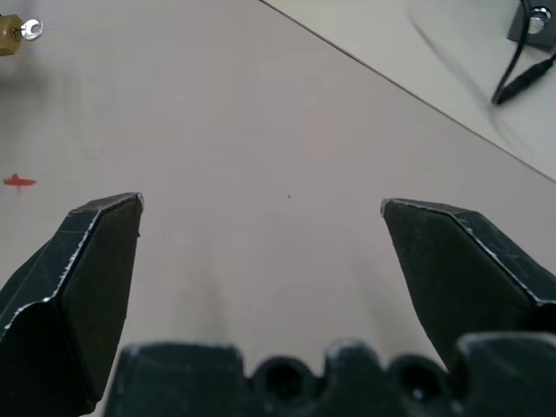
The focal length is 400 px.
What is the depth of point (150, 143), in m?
0.23
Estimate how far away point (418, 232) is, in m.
0.09
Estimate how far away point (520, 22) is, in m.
0.29
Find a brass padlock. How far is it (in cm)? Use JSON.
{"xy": [0, 34], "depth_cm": 21.7}
